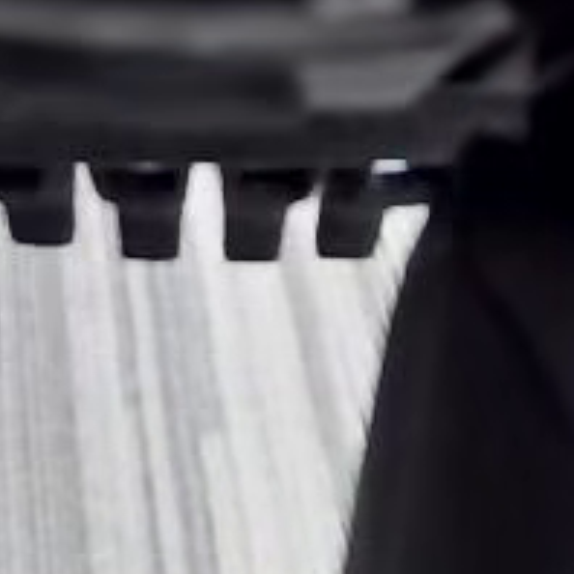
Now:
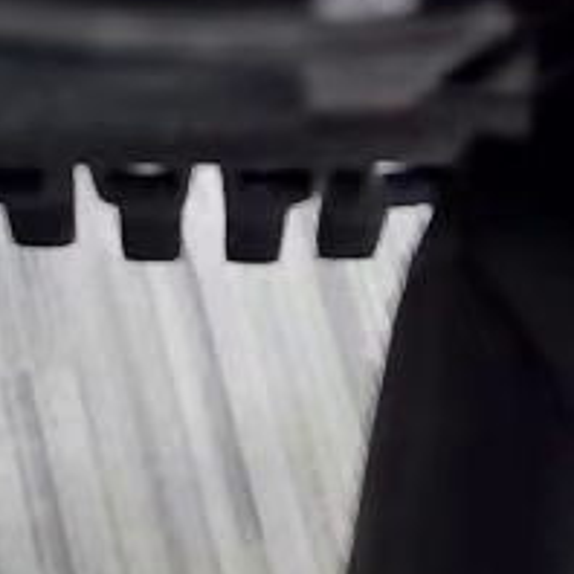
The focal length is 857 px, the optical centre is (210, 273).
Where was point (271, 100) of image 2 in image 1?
on the gripper
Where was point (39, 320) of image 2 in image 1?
out of view
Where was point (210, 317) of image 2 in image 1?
out of view
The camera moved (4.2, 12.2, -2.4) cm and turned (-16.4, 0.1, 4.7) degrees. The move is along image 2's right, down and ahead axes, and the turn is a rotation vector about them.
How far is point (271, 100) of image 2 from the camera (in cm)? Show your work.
In image 1: it moves with the camera, so can't triangulate
Estimated depth ≈ 6.2 cm
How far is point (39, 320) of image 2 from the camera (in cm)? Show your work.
In image 1: out of view, so can't triangulate
Estimated depth ≈ 55.0 cm
